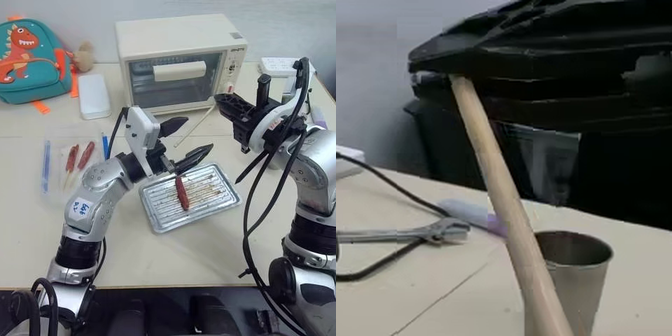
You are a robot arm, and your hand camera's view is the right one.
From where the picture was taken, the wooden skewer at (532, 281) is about 9 cm away.
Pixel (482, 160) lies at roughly 12 cm from the camera.
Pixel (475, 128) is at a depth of 12 cm.
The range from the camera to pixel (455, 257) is 55 cm.
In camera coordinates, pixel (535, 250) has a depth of 10 cm.
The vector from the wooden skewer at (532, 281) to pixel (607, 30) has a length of 6 cm.
